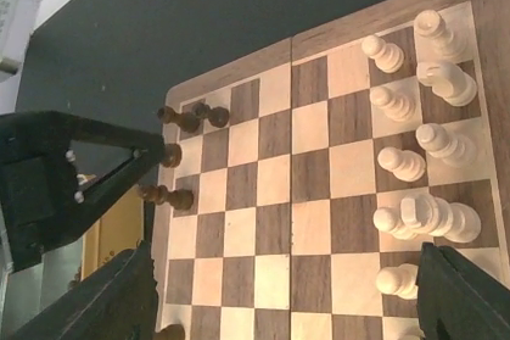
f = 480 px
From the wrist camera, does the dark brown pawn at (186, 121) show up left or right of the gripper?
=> left
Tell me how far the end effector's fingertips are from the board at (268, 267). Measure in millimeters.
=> 203 mm
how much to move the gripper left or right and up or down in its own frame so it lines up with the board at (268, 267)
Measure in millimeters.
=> 8 mm to the left / 141 mm down
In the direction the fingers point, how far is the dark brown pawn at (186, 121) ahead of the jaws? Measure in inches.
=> 10.0 in
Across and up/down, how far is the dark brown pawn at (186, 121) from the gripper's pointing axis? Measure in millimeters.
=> 74 mm to the left / 99 mm down
